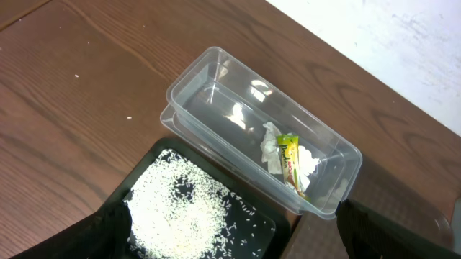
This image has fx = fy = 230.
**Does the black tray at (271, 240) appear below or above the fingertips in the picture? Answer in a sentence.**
The black tray at (271, 240) appears below the fingertips in the picture.

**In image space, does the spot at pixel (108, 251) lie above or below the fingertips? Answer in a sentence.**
In the photo, the spot at pixel (108, 251) is below the fingertips.

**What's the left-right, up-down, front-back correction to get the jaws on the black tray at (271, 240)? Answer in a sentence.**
The TCP reaches the black tray after a tool-frame translation of 6.9 centimeters to the right, 28.3 centimeters down and 21.1 centimeters forward.

